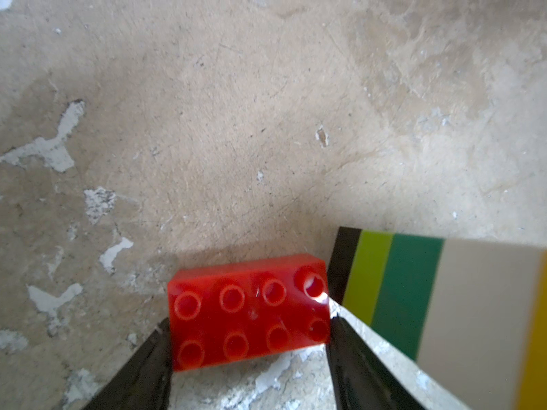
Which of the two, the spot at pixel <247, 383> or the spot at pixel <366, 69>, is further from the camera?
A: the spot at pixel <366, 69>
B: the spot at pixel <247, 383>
A

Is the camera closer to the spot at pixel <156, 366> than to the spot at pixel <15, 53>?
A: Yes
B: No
A

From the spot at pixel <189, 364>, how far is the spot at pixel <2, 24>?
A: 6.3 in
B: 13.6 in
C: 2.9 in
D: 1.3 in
A

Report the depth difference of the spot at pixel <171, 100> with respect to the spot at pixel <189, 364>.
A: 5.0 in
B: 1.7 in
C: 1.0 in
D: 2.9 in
C

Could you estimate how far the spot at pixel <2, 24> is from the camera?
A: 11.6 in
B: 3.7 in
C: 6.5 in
B

